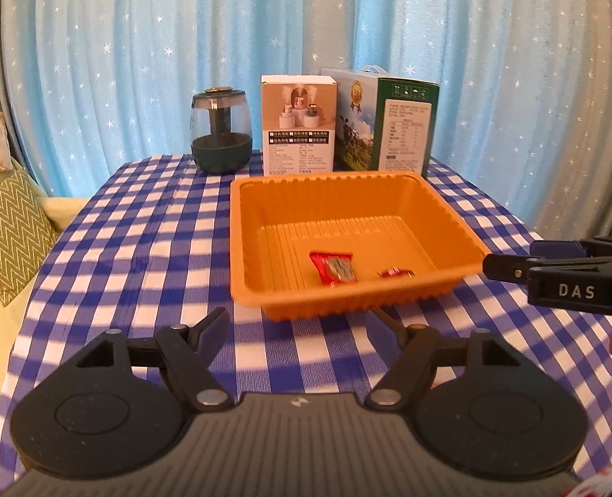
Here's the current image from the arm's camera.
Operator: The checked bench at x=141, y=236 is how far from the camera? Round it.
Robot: It's roughly 15 inches from the lens.
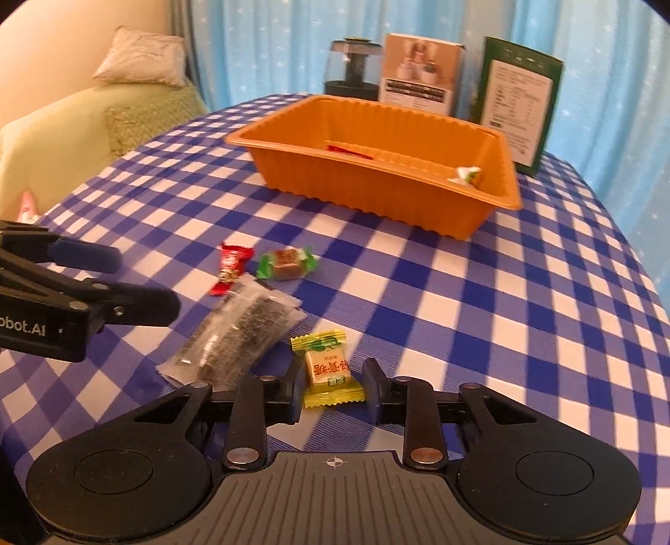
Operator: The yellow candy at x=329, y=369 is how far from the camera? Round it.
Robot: It's roughly 6 inches from the lens.
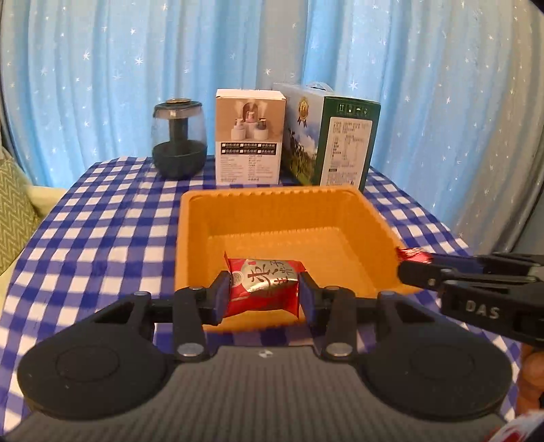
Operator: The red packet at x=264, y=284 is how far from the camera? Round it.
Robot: It's roughly 6 inches from the lens.
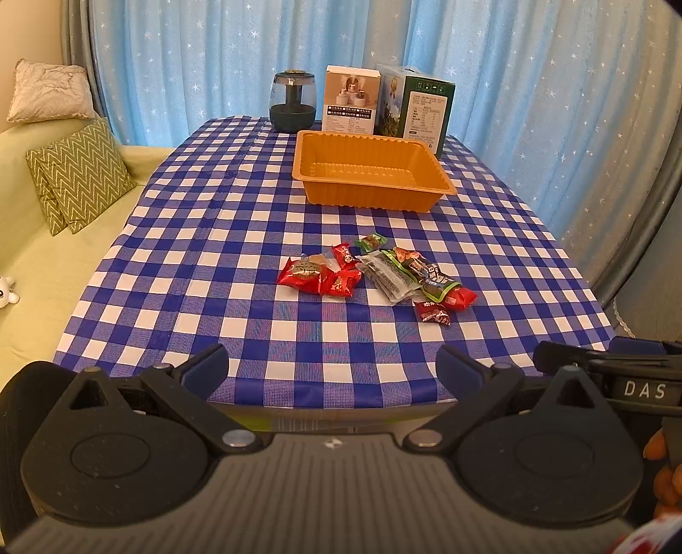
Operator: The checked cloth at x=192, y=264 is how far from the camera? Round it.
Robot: It's roughly 16 inches from the lens.
